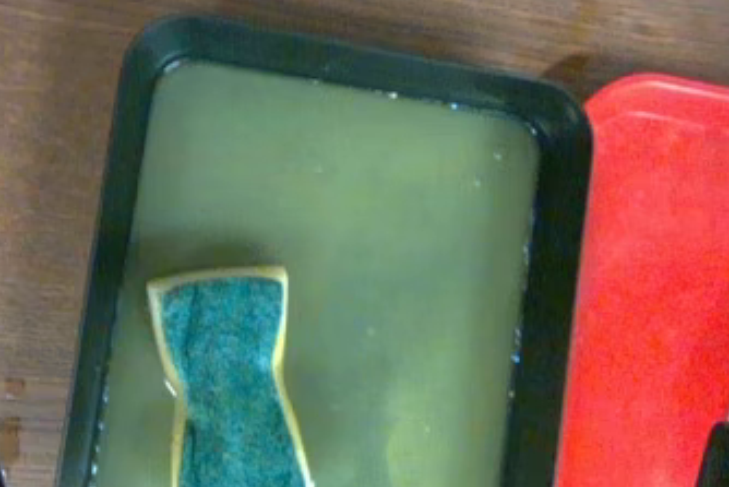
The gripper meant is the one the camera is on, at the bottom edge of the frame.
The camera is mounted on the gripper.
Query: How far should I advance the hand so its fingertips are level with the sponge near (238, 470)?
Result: Something like 0.127 m.
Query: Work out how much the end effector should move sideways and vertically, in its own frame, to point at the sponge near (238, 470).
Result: It's 0.044 m left and 0.131 m down.
